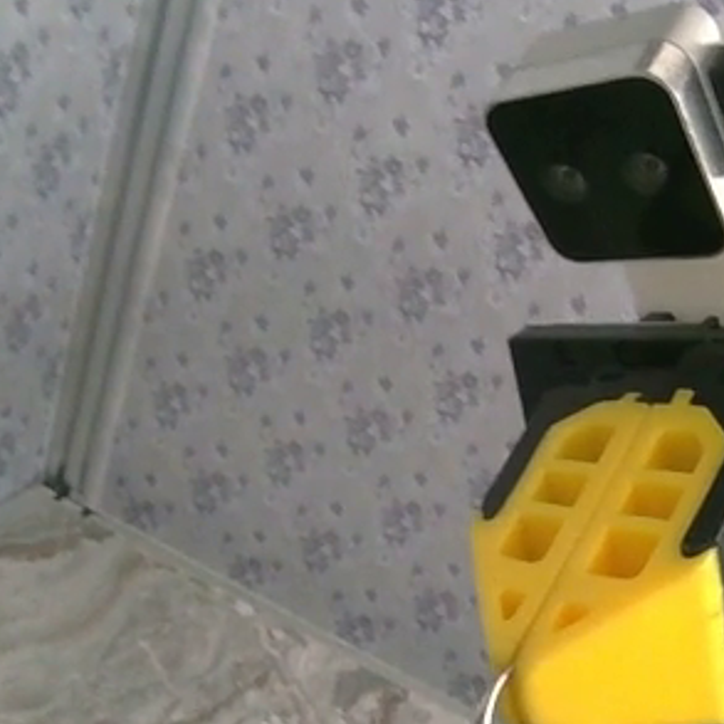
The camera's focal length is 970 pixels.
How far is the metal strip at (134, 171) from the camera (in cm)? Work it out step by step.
True size ≈ 5.0 cm
Opposite edges: (109, 165), (174, 181)
Size in pixels = √((174 − 109)² + (181 − 165)²) = 67 px
Depth = focal length × true size / size in pixels = 970 × 5.0 / 67 = 72.4 cm
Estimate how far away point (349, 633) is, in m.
0.905
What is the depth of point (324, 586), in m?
0.892
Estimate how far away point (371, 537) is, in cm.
85.7
